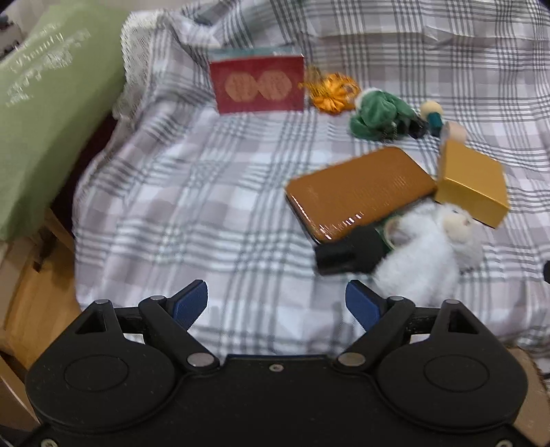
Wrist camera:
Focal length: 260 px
Is the red box at (x=258, y=84) nearer to the camera than pixel (x=210, y=182), or the other way round?
A: pixel (x=210, y=182)
B: the red box at (x=258, y=84)
-> A
The orange ornament at (x=332, y=93) and the brown case at (x=358, y=193): distance?
A: 5.8 cm
B: 19.6 cm
C: 13.1 cm
D: 8.7 cm
-> B
Distance from camera to the brown case at (x=358, y=193): does it exceed 40 cm?
A: Yes
B: No
-> B
